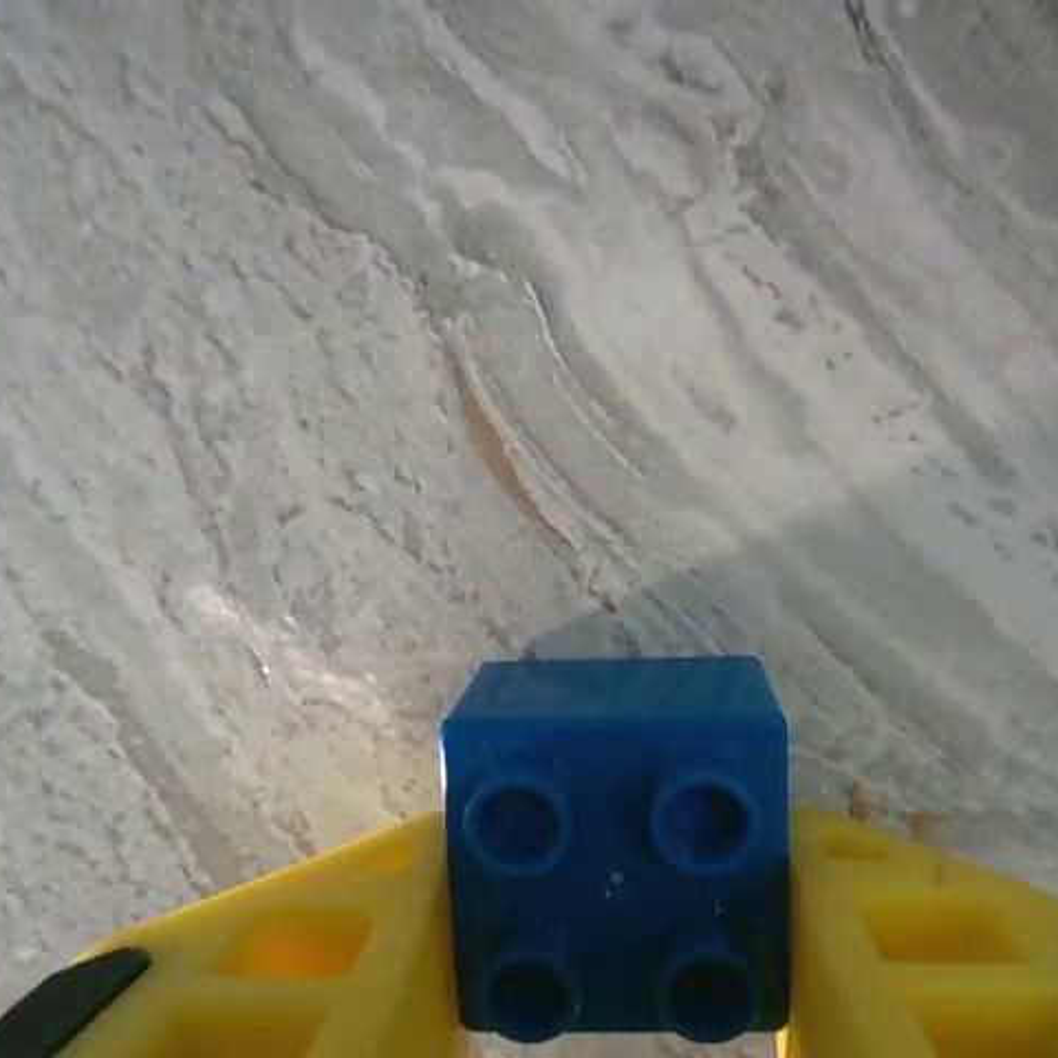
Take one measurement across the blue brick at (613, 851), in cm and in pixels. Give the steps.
Actual size ≈ 3.1 cm
Edge pixels: (448, 855), (787, 847)
Size in the image = √((787 - 448)² + (855 - 847)²) = 339 px
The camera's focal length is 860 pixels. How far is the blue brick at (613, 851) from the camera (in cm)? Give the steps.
Depth = focal length × actual size / size in the image = 860 × 3.1 / 339 = 7.9 cm
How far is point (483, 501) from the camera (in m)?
0.096
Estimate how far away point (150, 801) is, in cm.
10.4
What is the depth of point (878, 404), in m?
0.091
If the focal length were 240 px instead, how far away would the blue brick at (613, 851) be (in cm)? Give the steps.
Depth = focal length × actual size / size in the image = 240 × 3.1 / 339 = 2.2 cm
